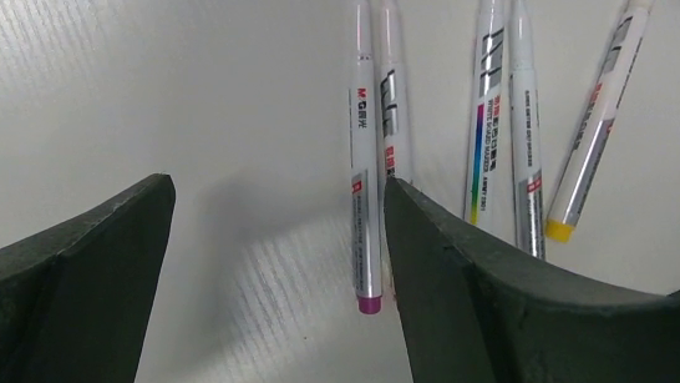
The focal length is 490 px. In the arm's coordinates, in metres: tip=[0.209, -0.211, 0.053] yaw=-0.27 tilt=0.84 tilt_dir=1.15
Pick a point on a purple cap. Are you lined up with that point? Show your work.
Purple cap: at (368, 305)
Spot straight below the gripper: (283, 172)
Offset right in the picture: about 0.033 m
Offset up in the picture: about -0.053 m
Picture right, in the arm's axes = (cos(yaw), sin(yaw)) = (cos(-0.27), sin(-0.27)) = (0.964, -0.267)
Picture up, in the arm's axes = (-sin(yaw), cos(yaw)) = (0.267, 0.964)
Move = offset right * picture right + offset up * picture up = 0.033 * (0.964, -0.267) + (-0.053) * (0.267, 0.964) = (0.018, -0.060) m
Target = tip + move = (0.209, -0.211) + (0.018, -0.060) = (0.227, -0.271) m
Distance to move = sqrt(0.018^2 + (-0.060)^2) = 0.063 m
Lined up (within 0.02 m)? 0.063 >= 0.02, so no
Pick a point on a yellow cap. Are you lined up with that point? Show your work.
Yellow cap: at (559, 231)
Spot straight below the gripper: (283, 172)
Offset right in the picture: about 0.115 m
Offset up in the picture: about -0.026 m
Picture right, in the arm's axes = (cos(yaw), sin(yaw)) = (cos(-0.27), sin(-0.27)) = (0.964, -0.267)
Picture up, in the arm's axes = (-sin(yaw), cos(yaw)) = (0.267, 0.964)
Move = offset right * picture right + offset up * picture up = 0.115 * (0.964, -0.267) + (-0.026) * (0.267, 0.964) = (0.104, -0.056) m
Target = tip + move = (0.209, -0.211) + (0.104, -0.056) = (0.313, -0.267) m
Distance to move = sqrt(0.104^2 + (-0.056)^2) = 0.118 m
Lined up (within 0.02 m)? 0.118 >= 0.02, so no
